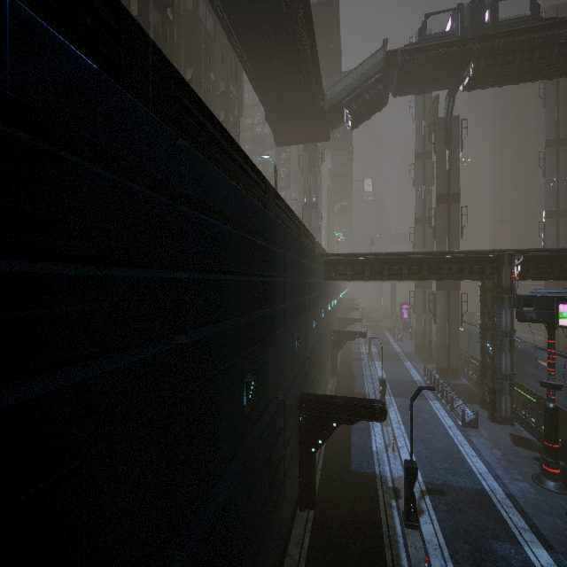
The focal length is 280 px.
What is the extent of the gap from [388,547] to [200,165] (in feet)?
46.8

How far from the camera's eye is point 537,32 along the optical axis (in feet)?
74.2

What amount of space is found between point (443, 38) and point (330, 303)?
26241 millimetres

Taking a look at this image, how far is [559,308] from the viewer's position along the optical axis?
11602mm

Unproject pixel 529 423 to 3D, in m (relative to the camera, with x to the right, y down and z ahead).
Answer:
(16.22, 9.26, 18.70)

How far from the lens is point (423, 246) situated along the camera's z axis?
3972 cm

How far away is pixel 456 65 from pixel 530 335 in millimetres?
51987

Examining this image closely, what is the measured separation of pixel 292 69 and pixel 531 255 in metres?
21.6

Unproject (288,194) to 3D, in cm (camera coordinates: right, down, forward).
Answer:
(110, -2012, 6406)

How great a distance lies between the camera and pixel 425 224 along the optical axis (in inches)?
1556

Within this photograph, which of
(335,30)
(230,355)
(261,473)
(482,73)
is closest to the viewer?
(230,355)

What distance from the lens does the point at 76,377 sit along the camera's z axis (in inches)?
96.3

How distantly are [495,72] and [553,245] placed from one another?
23.9m

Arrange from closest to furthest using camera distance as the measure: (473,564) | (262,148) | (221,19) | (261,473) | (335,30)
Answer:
(261,473), (473,564), (221,19), (335,30), (262,148)

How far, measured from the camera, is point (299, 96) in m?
24.7

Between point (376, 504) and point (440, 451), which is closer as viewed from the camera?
point (376, 504)

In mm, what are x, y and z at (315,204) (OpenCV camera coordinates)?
(4915, -12053, 43094)

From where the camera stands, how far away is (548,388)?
1389cm

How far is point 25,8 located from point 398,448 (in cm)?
2101

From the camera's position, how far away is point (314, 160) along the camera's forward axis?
1670 inches

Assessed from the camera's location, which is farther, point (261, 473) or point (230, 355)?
point (261, 473)

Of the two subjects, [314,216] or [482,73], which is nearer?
[482,73]

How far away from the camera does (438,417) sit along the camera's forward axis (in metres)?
20.9
